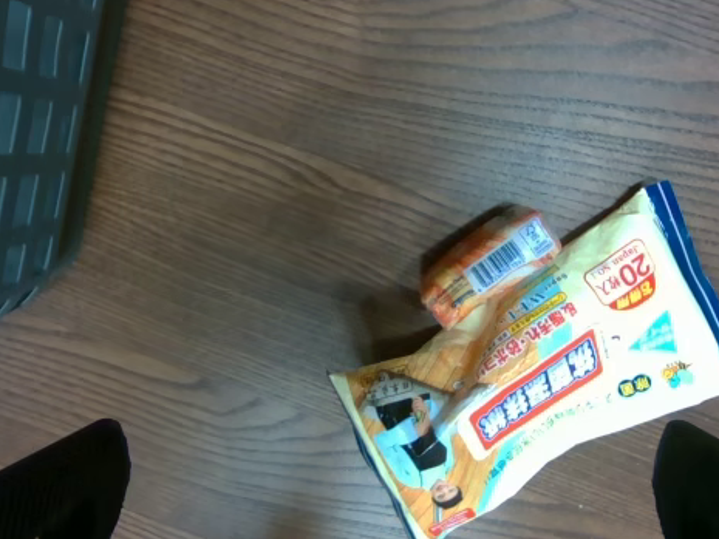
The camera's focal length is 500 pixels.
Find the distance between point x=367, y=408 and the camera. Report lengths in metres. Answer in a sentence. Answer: Point x=367, y=408 sits 0.27 metres from the camera.
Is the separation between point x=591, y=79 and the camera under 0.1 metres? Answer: no
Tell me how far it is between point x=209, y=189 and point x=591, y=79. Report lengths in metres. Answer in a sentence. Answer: distance from point x=209, y=189 to point x=591, y=79 is roughly 0.23 metres
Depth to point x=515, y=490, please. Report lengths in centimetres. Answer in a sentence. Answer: In this image, the depth of point x=515, y=490 is roughly 31 centimetres.
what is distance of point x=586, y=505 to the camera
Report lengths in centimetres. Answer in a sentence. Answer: In this image, the depth of point x=586, y=505 is roughly 32 centimetres.
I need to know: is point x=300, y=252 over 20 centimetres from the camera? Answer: yes
